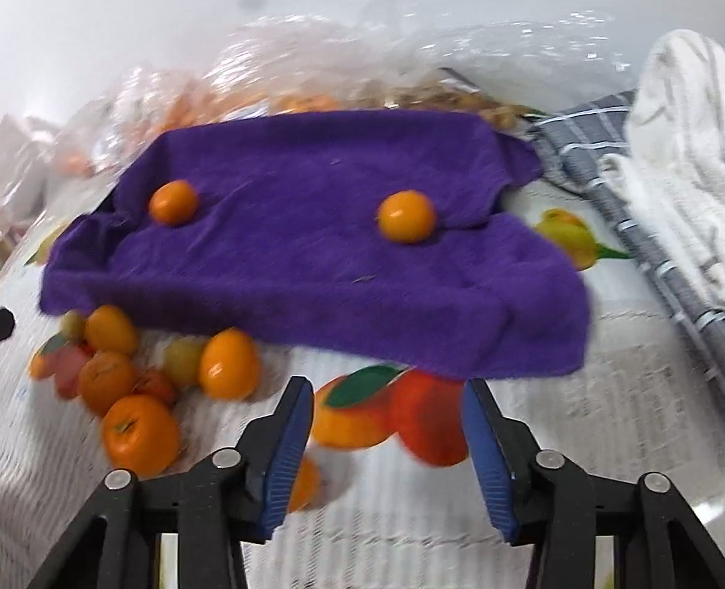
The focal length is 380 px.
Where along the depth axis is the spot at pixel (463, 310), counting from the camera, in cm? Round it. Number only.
17
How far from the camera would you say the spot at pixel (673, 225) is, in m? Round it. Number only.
0.18
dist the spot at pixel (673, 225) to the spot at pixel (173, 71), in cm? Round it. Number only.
53
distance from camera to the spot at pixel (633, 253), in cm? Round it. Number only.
21
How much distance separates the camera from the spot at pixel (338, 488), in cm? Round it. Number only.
15
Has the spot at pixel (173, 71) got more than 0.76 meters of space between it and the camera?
no
